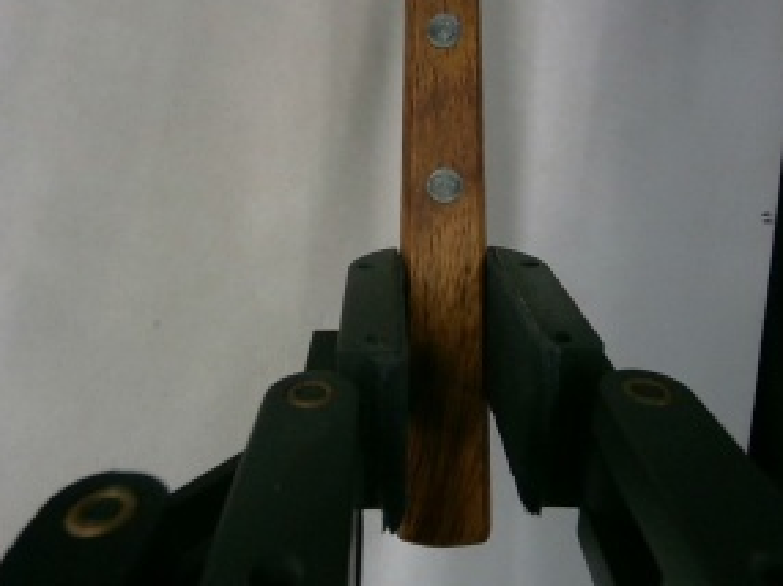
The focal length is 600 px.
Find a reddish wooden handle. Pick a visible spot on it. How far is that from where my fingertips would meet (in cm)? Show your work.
Where the fingertips would meet: pixel (444, 297), depth ≈ 11.4 cm
Reddish wooden handle: pixel (444, 231), depth ≈ 9.0 cm
Ahead = object depth - fingertip depth = 9.0 - 11.4 = -2.4 cm
Right of the fingertips ≈ -0.2 cm
Down from the fingertips ≈ -1.1 cm
Straight-line distance = sqrt(ahead^2 + right^2 + down^2) = sqrt((-2.4)^2 + (-0.2)^2 + (-1.1)^2) = 2.6 cm
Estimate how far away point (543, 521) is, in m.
0.136
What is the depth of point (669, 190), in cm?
14.4
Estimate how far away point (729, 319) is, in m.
0.139
